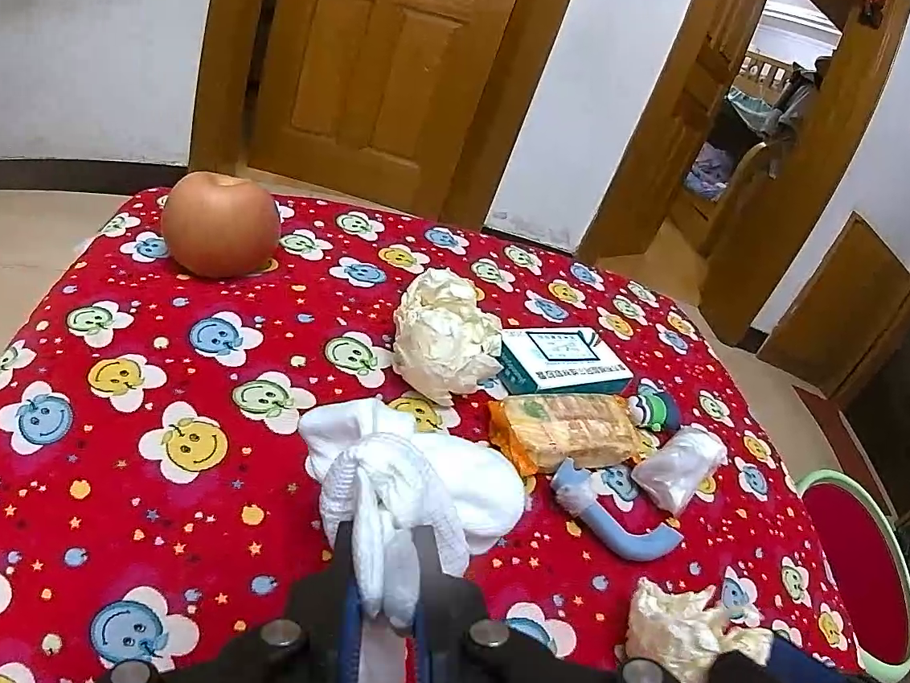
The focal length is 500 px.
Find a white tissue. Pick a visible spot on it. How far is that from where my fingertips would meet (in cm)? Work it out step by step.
Where the fingertips would meet: at (391, 540), depth ≈ 13.1 cm
White tissue: at (444, 341), depth ≈ 23.9 cm
Forward = object depth − fingertip depth = 23.9 − 13.1 = 10.8 cm
Right of the fingertips ≈ 2.6 cm
Down from the fingertips ≈ -6.9 cm
Total distance = √(forward² + right² + down²) = √(10.8² + 2.6² + (-6.9)²) = 13.1 cm
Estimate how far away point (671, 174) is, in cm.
182.4
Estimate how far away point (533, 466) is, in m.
0.227
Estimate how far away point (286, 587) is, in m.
0.169
